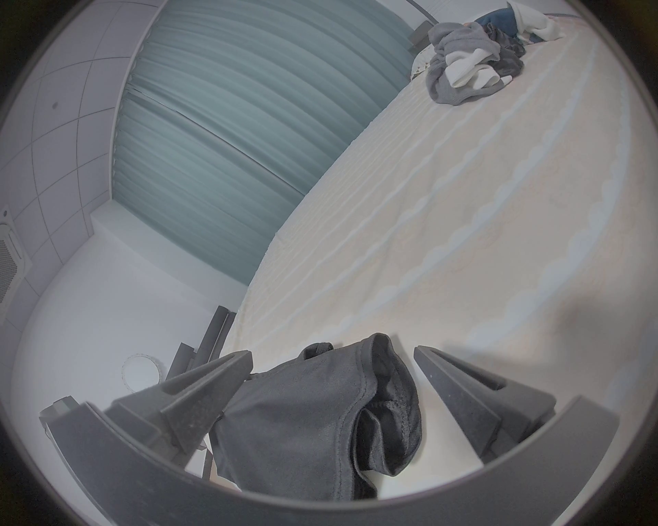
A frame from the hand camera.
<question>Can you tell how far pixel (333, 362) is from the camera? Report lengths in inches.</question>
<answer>~5.9 inches</answer>
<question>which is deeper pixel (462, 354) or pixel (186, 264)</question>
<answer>pixel (186, 264)</answer>
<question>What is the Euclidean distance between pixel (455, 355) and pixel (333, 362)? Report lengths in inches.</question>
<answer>~4.1 inches</answer>
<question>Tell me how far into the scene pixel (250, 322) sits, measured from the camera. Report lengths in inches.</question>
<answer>~21.8 inches</answer>
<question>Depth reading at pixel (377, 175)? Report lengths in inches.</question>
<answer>~13.4 inches</answer>
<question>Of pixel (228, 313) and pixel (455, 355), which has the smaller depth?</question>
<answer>pixel (455, 355)</answer>
